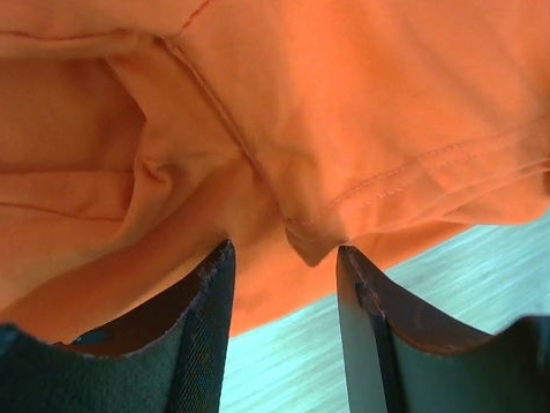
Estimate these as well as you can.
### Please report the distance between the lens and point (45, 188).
11.0 cm

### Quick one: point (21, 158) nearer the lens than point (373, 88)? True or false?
true

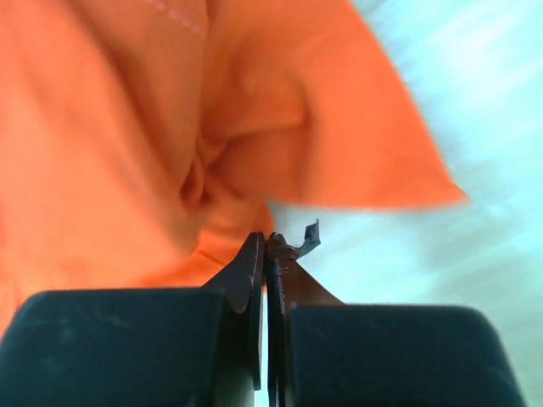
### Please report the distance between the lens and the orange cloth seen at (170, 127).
13.5 cm

